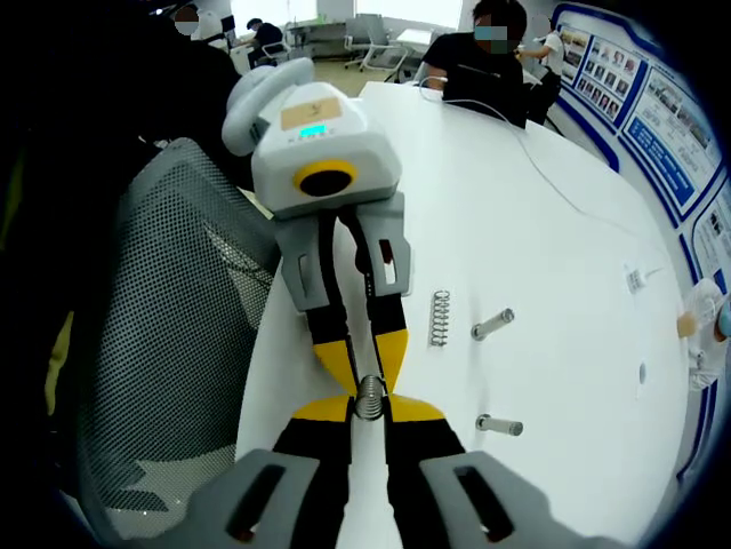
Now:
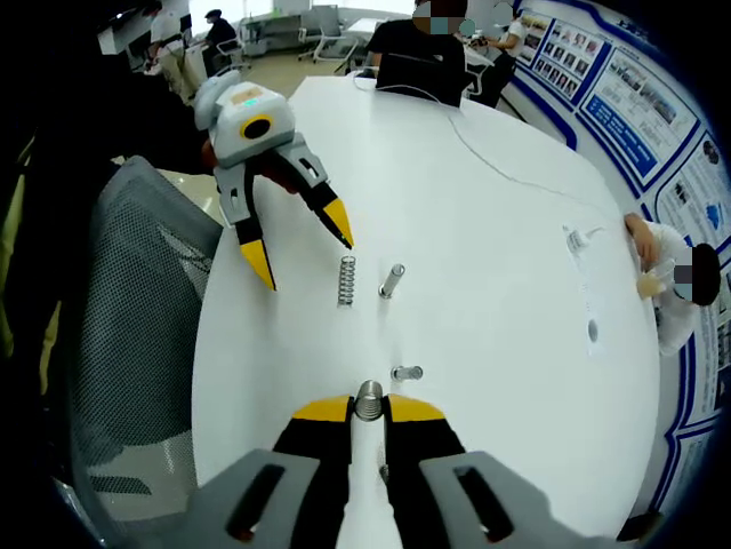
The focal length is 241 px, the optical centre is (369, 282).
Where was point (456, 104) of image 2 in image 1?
[522, 125]
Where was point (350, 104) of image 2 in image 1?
[419, 115]
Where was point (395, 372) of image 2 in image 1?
[481, 420]
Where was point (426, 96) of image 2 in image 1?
[494, 114]
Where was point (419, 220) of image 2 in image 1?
[508, 253]
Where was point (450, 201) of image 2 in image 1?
[534, 234]
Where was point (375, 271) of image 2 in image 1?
[468, 310]
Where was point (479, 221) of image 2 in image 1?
[559, 257]
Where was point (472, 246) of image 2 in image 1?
[554, 285]
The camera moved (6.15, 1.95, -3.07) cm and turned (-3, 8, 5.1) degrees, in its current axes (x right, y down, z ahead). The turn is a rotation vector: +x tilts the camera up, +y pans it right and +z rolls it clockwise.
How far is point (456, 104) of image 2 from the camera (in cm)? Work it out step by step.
Same point in image 1: (522, 125)
Lens distortion: too large to triangulate
Depth by eye ≈ 48.2 cm
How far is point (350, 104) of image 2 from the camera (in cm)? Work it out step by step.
Same point in image 1: (419, 115)
Lens distortion: too large to triangulate
Depth by eye ≈ 42.1 cm
